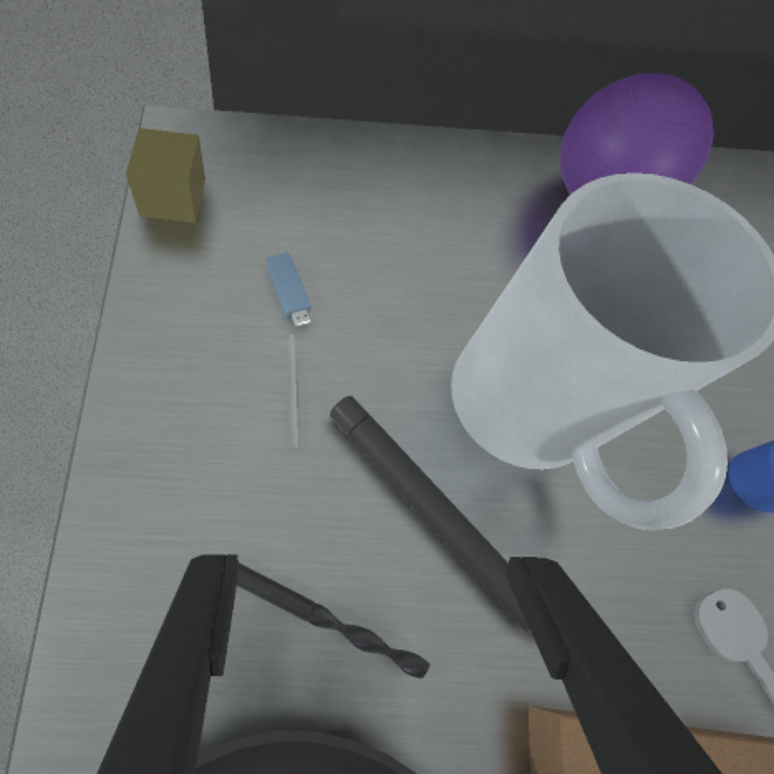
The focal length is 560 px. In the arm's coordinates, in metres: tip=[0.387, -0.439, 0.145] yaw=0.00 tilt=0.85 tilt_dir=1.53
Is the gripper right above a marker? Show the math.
Marker: pixel (428, 503)
Going straight down, the gripper lands at: (323, 597)
Gap right in the picture ≈ 0.042 m
Gap up in the picture ≈ 0.037 m
Picture right, in the arm's axes = (cos(yaw), sin(yaw)) = (cos(0.00), sin(0.00)) = (1.000, 0.000)
Picture up, in the arm's axes = (-sin(yaw), cos(yaw)) = (0.000, 1.000)
Move = gap right · picture right + gap up · picture up = 0.042 · (1.000, 0.000) + 0.037 · (0.000, 1.000) = (0.042, 0.037) m
Target = tip + move = (0.387, -0.439) + (0.042, 0.037) = (0.429, -0.402) m
Length of the move = √(0.042² + 0.037²) = 0.056 m
Lined up (within 0.02 m)? 0.056 ≥ 0.02, so no
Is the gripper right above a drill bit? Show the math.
Drill bit: pixel (327, 620)
Going straight down, the gripper lands at: (323, 597)
Gap right in the picture ≈ 0.001 m
Gap up in the picture ≈ -0.008 m
Picture right, in the arm's axes = (cos(yaw), sin(yaw)) = (cos(0.00), sin(0.00)) = (1.000, 0.000)
Picture up, in the arm's axes = (-sin(yaw), cos(yaw)) = (0.000, 1.000)
Move = gap right · picture right + gap up · picture up = 0.001 · (1.000, 0.000) + (-0.008) · (0.000, 1.000) = (0.001, -0.008) m
Target = tip + move = (0.387, -0.439) + (0.001, -0.008) = (0.388, -0.447) m
Length of the move = √(0.001² + (-0.008)²) = 0.008 m
Lined up (within 0.02 m)? 0.008 < 0.02, so yes
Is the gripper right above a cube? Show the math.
Cube: pixel (166, 174)
Going straight down, the gripper lands at: (323, 597)
Gap right in the picture ≈ -0.077 m
Gap up in the picture ≈ 0.187 m
Picture right, in the arm's axes = (cos(yaw), sin(yaw)) = (cos(0.00), sin(0.00)) = (1.000, 0.000)
Picture up, in the arm's axes = (-sin(yaw), cos(yaw)) = (0.000, 1.000)
Move = gap right · picture right + gap up · picture up = -0.077 · (1.000, 0.000) + 0.187 · (0.000, 1.000) = (-0.077, 0.187) m
Target = tip + move = (0.387, -0.439) + (-0.077, 0.187) = (0.310, -0.252) m
Length of the move = √((-0.077)² + 0.187²) = 0.202 m
Lined up (within 0.02 m)? 0.202 ≥ 0.02, so no
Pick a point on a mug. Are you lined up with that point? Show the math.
Mug: pixel (650, 295)
Going straight down, the gripper lands at: (323, 597)
Gap right in the picture ≈ 0.124 m
Gap up in the picture ≈ 0.110 m
Picture right, in the arm's axes = (cos(yaw), sin(yaw)) = (cos(0.00), sin(0.00)) = (1.000, 0.000)
Picture up, in the arm's axes = (-sin(yaw), cos(yaw)) = (0.000, 1.000)
Move = gap right · picture right + gap up · picture up = 0.124 · (1.000, 0.000) + 0.110 · (0.000, 1.000) = (0.124, 0.110) m
Target = tip + move = (0.387, -0.439) + (0.124, 0.110) = (0.511, -0.329) m
Length of the move = √(0.124² + 0.110²) = 0.166 m
Lined up (within 0.02 m)? 0.166 ≥ 0.02, so no
